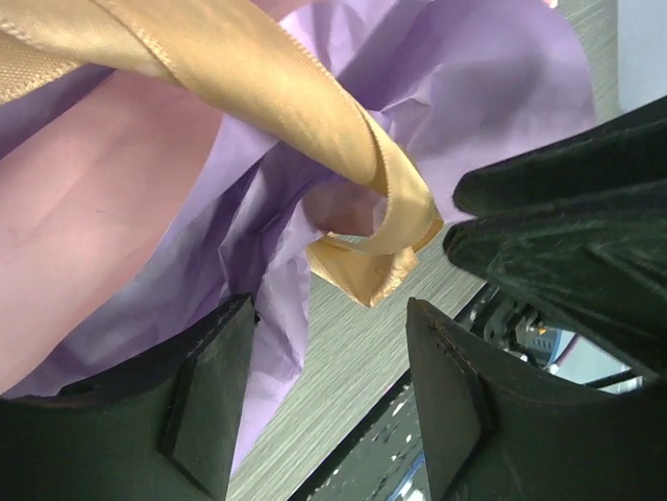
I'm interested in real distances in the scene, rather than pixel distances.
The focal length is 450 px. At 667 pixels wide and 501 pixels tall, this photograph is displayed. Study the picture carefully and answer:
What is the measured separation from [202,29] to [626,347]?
13.0cm

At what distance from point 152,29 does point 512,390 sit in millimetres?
83

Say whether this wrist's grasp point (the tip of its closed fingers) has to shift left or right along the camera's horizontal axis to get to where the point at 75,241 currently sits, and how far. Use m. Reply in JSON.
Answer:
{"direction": "left", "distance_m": 0.060}

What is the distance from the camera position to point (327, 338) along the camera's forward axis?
0.775ft

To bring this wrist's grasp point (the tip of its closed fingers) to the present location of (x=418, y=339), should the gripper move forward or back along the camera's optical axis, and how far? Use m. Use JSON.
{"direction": "back", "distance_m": 0.020}

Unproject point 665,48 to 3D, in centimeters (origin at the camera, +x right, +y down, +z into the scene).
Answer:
(36.4, -22.1, 48.7)

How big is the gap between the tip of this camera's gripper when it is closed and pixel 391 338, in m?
0.135

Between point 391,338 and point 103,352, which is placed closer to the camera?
point 103,352

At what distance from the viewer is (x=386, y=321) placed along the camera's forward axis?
269mm

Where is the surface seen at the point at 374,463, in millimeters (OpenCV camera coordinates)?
(25, 131, 276)

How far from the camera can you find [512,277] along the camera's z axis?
0.126m

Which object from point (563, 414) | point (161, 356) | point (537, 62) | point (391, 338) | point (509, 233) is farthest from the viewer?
point (391, 338)

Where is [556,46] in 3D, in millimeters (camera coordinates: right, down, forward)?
(83, -76, 165)

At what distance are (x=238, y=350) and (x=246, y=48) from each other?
3.17 inches

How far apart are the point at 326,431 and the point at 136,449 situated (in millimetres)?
196

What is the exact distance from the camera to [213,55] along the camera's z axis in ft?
0.262

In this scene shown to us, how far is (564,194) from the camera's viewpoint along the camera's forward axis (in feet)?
0.458

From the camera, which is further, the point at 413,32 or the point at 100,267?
the point at 413,32

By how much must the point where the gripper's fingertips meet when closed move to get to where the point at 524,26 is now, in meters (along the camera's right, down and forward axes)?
(0.071, -0.099, 0.010)

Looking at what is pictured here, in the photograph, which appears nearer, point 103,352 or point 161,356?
point 161,356

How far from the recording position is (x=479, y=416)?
0.248 ft

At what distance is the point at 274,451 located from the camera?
221 millimetres

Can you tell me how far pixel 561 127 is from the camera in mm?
184

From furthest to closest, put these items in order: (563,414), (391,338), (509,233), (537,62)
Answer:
(391,338), (537,62), (509,233), (563,414)

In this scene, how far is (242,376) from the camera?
0.435 ft

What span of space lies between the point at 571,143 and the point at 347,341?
15.4cm

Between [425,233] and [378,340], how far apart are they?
0.133 meters
